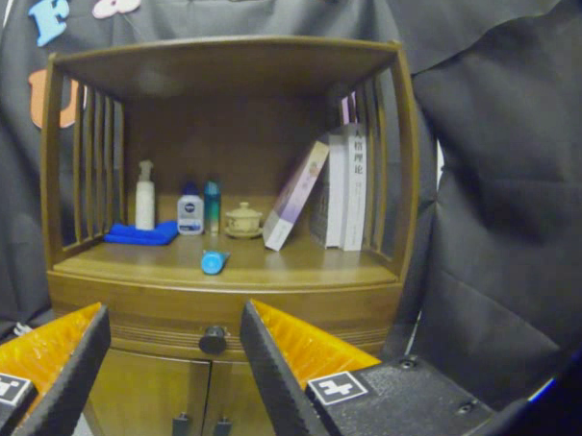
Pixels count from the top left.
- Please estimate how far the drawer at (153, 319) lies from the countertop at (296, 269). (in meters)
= 0.235
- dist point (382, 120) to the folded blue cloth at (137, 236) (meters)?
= 0.533
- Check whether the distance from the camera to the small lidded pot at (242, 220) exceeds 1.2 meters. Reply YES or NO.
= NO
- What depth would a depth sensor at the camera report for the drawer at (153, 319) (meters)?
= 0.396
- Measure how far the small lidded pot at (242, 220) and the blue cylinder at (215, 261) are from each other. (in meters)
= 0.235
